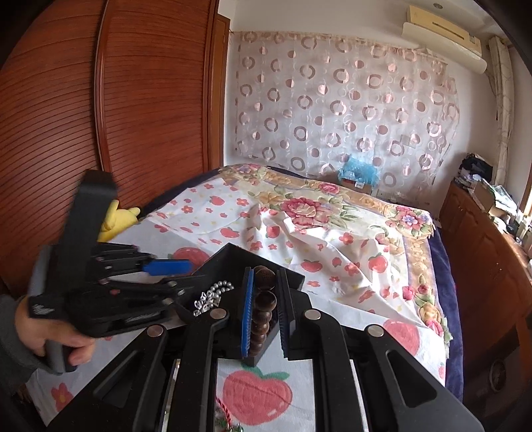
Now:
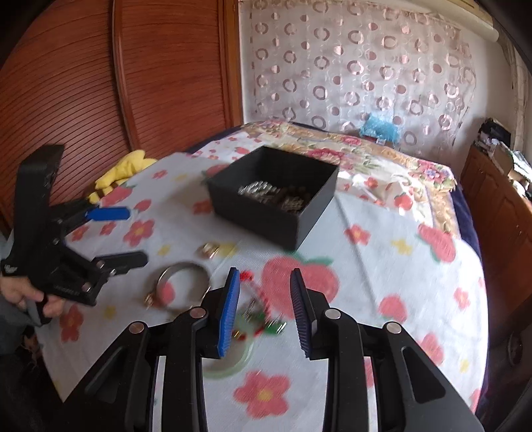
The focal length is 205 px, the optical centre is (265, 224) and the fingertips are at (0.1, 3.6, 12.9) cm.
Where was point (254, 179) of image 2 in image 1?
[219, 278]
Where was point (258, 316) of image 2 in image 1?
[221, 422]
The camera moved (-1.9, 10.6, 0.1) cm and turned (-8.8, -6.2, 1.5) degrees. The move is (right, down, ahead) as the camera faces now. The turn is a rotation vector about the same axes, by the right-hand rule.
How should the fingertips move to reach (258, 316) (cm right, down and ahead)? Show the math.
In image 1: (221, 422)
Lens distortion: too large to triangulate
Depth ≈ 16.9 cm
Right of the camera ≈ -0.6 cm
Down from the camera ≈ 8.2 cm
From the fingertips = (right, down, depth) − fingertips = (-0.6, 8.2, 16.9) − (0.1, 3.6, 12.9) = (-0.7, 4.6, 4.0) cm
Between the fingers? no
